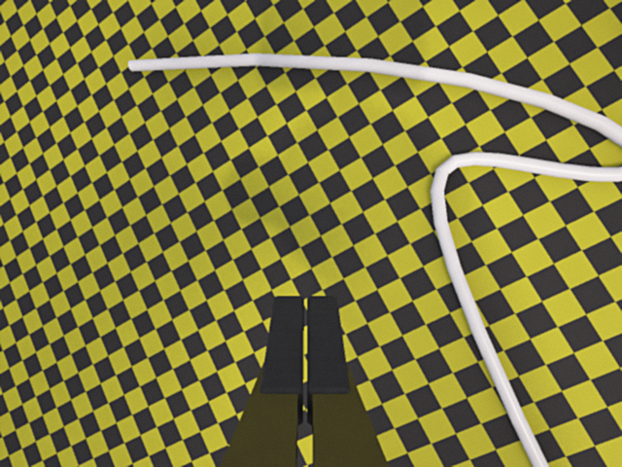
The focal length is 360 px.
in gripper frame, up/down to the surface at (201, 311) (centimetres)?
5.2 cm down
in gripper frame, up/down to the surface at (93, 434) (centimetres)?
11.8 cm down
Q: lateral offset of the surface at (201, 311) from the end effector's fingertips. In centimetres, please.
5.1 cm to the left
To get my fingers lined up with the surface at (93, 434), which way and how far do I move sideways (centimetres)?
11.2 cm to the left
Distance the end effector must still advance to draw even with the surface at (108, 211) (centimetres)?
10.7 cm
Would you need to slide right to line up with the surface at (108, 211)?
no
